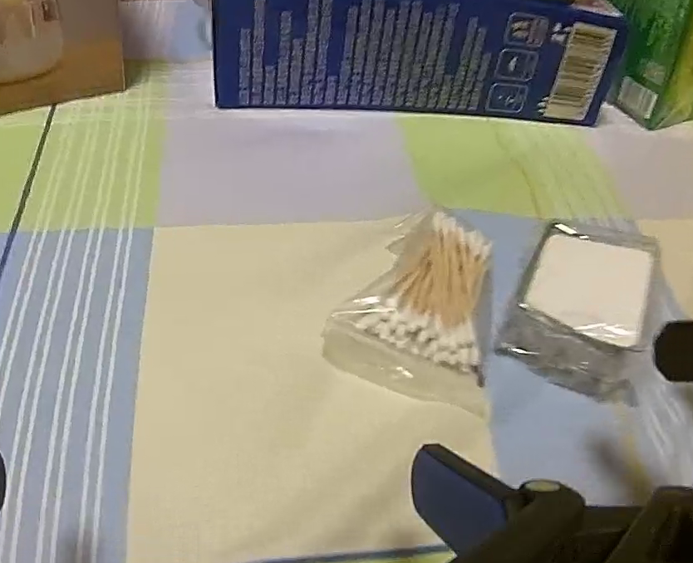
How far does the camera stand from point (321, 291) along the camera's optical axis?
285mm

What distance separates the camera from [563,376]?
0.269 meters

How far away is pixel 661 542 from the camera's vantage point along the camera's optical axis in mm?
81

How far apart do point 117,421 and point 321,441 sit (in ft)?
0.261

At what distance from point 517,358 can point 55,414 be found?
0.201 metres

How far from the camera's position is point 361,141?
0.369 metres

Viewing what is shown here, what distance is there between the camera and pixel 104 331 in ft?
0.814

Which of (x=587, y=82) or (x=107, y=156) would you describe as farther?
(x=587, y=82)

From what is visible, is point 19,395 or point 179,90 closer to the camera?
point 19,395

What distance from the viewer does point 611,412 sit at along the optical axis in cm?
26.6

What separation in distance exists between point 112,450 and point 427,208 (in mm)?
207

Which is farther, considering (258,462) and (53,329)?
(53,329)

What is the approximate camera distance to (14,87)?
0.328 metres

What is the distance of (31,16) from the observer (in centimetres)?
30.1

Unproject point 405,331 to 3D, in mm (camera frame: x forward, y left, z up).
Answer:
(261, -25, -21)

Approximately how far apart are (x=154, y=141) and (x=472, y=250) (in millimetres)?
188

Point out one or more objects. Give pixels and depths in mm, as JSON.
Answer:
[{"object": "white label", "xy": [589, 293], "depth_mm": 269}, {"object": "blue box", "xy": [410, 52], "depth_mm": 366}, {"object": "checked tablecloth", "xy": [228, 239], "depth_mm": 296}]

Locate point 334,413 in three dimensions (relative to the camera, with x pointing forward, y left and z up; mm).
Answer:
(243, 4, -52)
